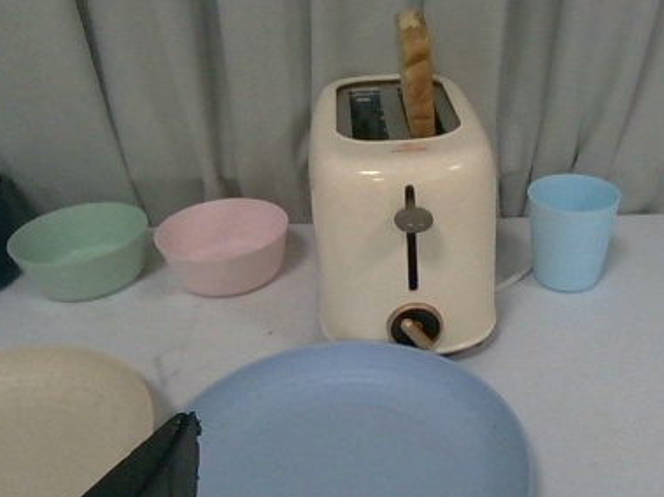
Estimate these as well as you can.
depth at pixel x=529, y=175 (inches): 26.5
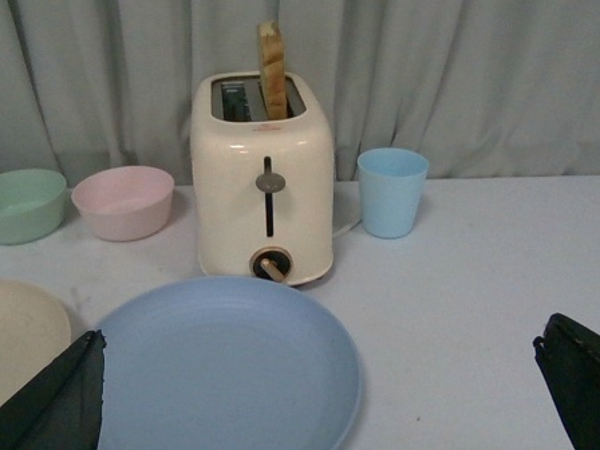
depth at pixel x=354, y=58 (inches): 24.6
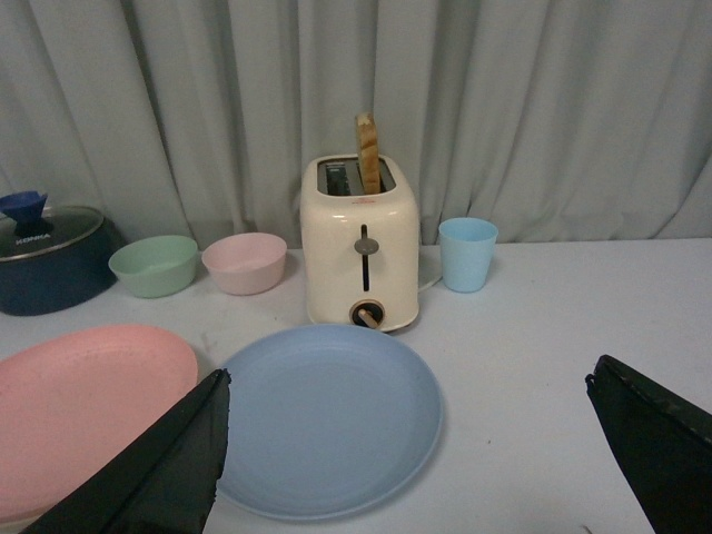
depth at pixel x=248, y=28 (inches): 20.8
